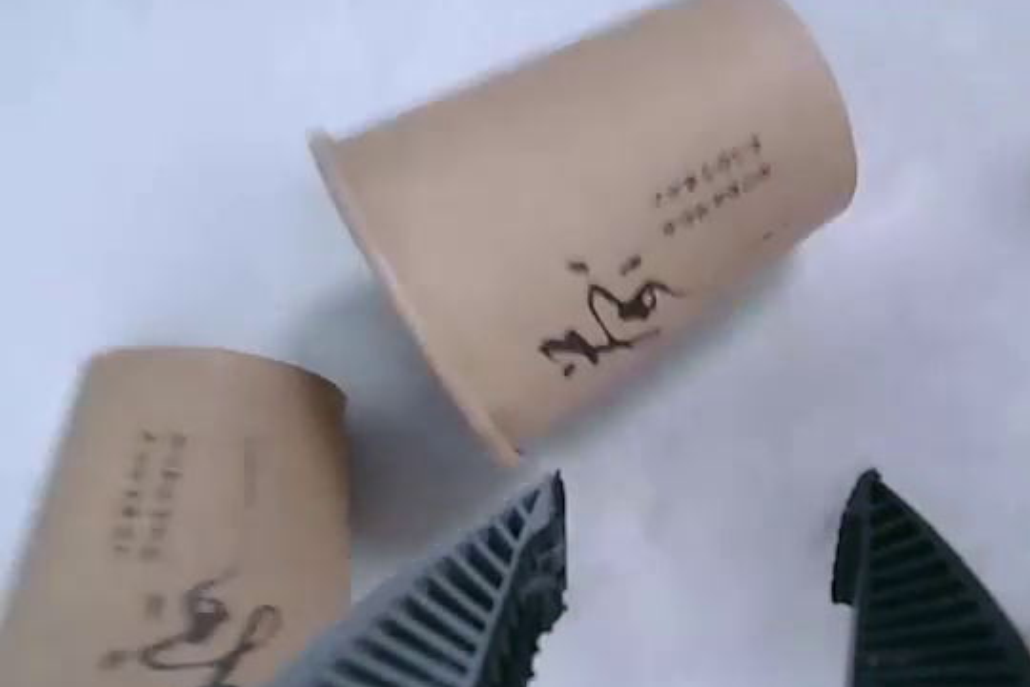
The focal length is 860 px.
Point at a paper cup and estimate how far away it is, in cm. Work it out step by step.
Pixel: (592, 212)
Opposite edges: (398, 308), (818, 53)
Apparent size = √((818 − 398)² + (308 − 53)²) = 491 px
Real size ≈ 8.0 cm
Depth = focal length × real size ÷ apparent size = 860 × 8.0 ÷ 491 = 14.0 cm
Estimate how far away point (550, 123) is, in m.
0.133
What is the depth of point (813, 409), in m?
0.178
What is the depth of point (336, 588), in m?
0.155
